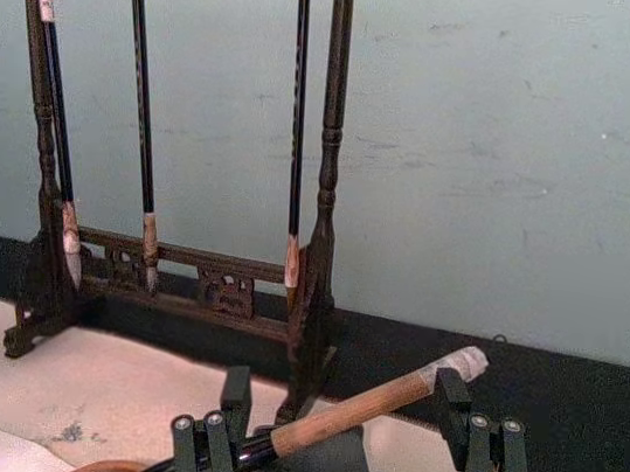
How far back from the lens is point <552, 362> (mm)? 423
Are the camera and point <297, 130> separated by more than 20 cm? yes
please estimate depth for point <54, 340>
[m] 0.429
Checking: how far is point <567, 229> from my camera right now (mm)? 414
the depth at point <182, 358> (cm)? 40.6
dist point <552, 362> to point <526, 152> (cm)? 19.6
